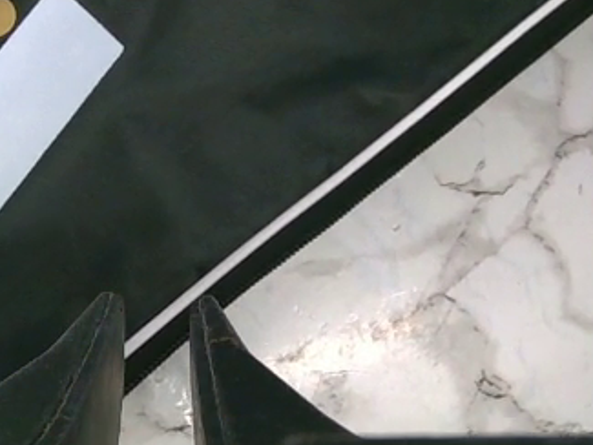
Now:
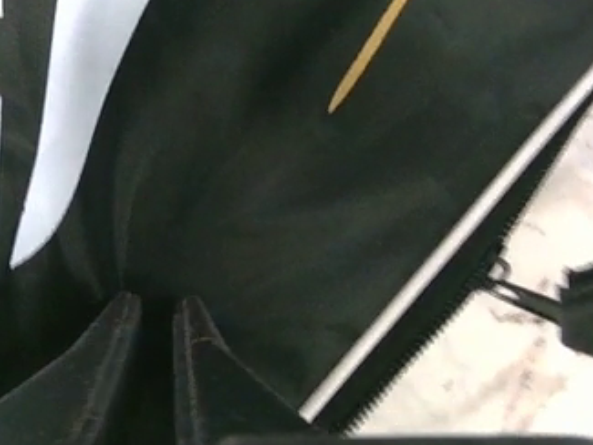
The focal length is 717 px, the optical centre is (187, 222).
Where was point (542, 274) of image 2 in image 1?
[480, 157]
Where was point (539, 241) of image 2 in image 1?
[478, 132]
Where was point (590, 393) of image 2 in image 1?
[517, 262]
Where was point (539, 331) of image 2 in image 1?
[475, 200]
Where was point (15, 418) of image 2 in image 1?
on the gripper
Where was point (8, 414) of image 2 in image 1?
on the gripper
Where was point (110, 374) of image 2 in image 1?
on the gripper
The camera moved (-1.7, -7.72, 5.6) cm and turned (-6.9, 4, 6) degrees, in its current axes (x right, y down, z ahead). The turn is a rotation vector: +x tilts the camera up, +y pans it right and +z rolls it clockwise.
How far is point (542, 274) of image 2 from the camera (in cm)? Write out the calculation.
Match in image 1: (480, 157)
Lens distortion: small
With the camera's turn undone = (480, 157) rotated by (6.9, -4, -6) degrees = (416, 44)
Shift in y = 44 - 274 = -230 px
Pixels from centre = 44 - 222 = -178 px
Depth = (focal length · move down - pixels from centre · move ahead) / shift = (717 · (-7.72) - (-178) · 5.6) / (-230) = (-5535.24 - (-996.8)) / (-230) = -4538.44 / (-230) = 19.7 cm
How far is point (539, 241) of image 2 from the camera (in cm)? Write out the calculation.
Match in image 1: (478, 132)
Lens distortion: small
With the camera's turn undone = (478, 132) rotated by (6.9, -4, -6) degrees = (412, 18)
Shift in y = 18 - 241 = -223 px
Pixels from centre = 18 - 222 = -204 px
Depth = (focal length · move down - pixels from centre · move ahead) / shift = (717 · (-7.72) - (-204) · 5.6) / (-223) = (-5535.24 - (-1142.4)) / (-223) = -4392.84 / (-223) = 19.7 cm
